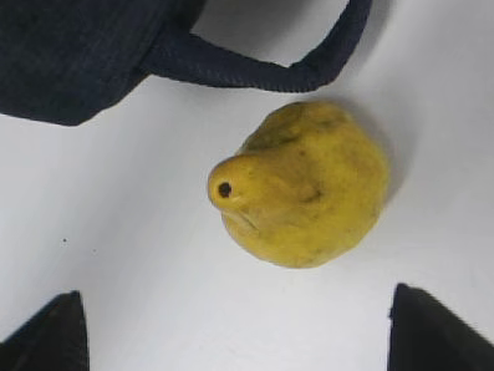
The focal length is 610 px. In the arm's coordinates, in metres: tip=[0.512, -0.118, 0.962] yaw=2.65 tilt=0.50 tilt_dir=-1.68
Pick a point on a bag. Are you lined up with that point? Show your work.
Bag: at (69, 15)
Going straight down, the gripper lands at: (296, 274)
Offset right in the image ≈ -0.047 m
Offset up in the image ≈ 0.076 m
Image right, in the arm's axes = (cos(yaw), sin(yaw)) = (cos(2.65), sin(2.65)) = (-0.882, 0.472)
Image up, in the arm's axes = (-sin(yaw), cos(yaw)) = (-0.472, -0.882)
Move = offset right · image right + offset up · image up = -0.047 · (-0.882, 0.472) + 0.076 · (-0.472, -0.882) = (0.006, -0.089) m
New position = tip + move = (0.512, -0.118) + (0.006, -0.089) = (0.518, -0.207) m
Length of the move = √(0.006² + (-0.089)²) = 0.089 m
Lined up (within 0.02 m)? 0.089 ≥ 0.02, so no
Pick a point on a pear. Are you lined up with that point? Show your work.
Pear: at (298, 197)
Going straight down, the gripper lands at: (296, 274)
Offset right in the image ≈ 0.004 m
Offset up in the image ≈ 0.032 m
Image right, in the arm's axes = (cos(yaw), sin(yaw)) = (cos(2.65), sin(2.65)) = (-0.882, 0.472)
Image up, in the arm's axes = (-sin(yaw), cos(yaw)) = (-0.472, -0.882)
Move = offset right · image right + offset up · image up = 0.004 · (-0.882, 0.472) + 0.032 · (-0.472, -0.882) = (-0.019, -0.026) m
New position = tip + move = (0.512, -0.118) + (-0.019, -0.026) = (0.493, -0.144) m
Length of the move = √((-0.019)² + (-0.026)²) = 0.032 m
Lined up (within 0.02 m)? 0.032 ≥ 0.02, so no
